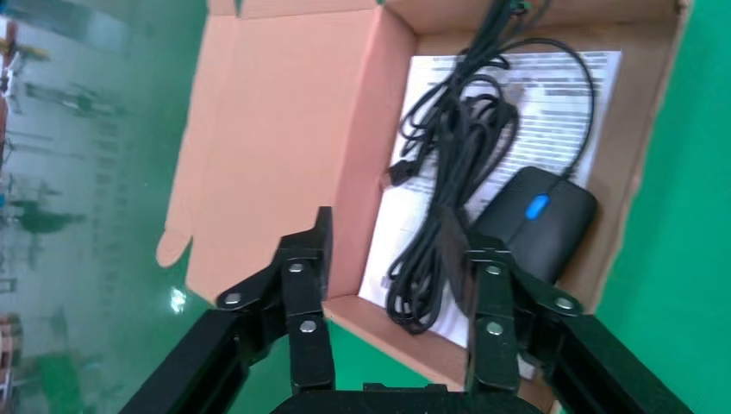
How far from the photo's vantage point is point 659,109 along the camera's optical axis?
207mm

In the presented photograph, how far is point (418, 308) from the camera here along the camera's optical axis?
0.275 metres

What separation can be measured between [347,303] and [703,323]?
0.733 ft

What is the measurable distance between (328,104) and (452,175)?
110 mm

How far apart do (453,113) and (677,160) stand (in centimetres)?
13.3

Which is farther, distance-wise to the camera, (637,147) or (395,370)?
(395,370)

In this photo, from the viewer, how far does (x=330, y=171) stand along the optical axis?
0.289 meters

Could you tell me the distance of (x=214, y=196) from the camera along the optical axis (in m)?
0.372

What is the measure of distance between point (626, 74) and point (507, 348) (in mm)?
208

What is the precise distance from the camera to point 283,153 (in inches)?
12.52

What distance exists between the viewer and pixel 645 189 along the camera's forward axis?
0.210 meters

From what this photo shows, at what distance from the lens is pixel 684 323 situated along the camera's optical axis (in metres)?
0.196

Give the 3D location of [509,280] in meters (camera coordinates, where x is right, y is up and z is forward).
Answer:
(0.042, -0.021, 0.111)

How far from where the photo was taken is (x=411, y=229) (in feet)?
0.966

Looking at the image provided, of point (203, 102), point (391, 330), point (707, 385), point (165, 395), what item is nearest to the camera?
point (165, 395)

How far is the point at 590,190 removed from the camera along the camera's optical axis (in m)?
0.224

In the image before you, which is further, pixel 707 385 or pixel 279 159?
pixel 279 159

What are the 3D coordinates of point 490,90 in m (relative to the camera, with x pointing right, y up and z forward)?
(0.088, 0.085, 0.264)

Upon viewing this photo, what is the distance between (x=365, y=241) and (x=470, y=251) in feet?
0.644

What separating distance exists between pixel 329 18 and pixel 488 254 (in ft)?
0.819

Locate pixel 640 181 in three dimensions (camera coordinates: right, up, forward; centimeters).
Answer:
(15.5, 1.7, 21.0)

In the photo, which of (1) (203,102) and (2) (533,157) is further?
(1) (203,102)

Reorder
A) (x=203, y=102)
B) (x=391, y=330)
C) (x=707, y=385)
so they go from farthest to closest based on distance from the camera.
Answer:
(x=203, y=102)
(x=391, y=330)
(x=707, y=385)
